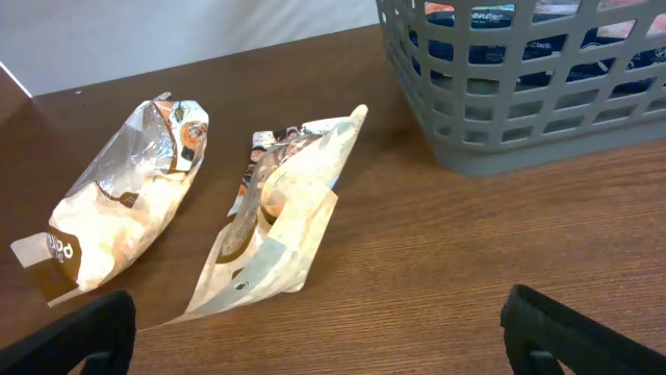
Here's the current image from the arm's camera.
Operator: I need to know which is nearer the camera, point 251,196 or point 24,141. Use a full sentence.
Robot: Of the two, point 251,196 and point 24,141, the one nearest the camera is point 251,196.
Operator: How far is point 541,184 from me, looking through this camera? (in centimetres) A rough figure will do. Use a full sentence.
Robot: Looking through the camera, point 541,184 is about 27 centimetres away.
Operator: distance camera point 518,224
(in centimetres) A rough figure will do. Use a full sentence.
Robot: The camera sees point 518,224 at a depth of 25 centimetres.
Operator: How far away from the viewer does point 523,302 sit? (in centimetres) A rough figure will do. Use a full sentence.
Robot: The range from the camera to point 523,302 is 9 centimetres.
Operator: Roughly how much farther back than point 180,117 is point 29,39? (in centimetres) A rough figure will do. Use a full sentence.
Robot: The camera's distance to point 29,39 is greater than its distance to point 180,117 by 25 centimetres.
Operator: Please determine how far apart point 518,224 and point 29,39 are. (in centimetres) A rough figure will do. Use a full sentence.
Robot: The Euclidean distance from point 518,224 to point 29,39 measures 75 centimetres.
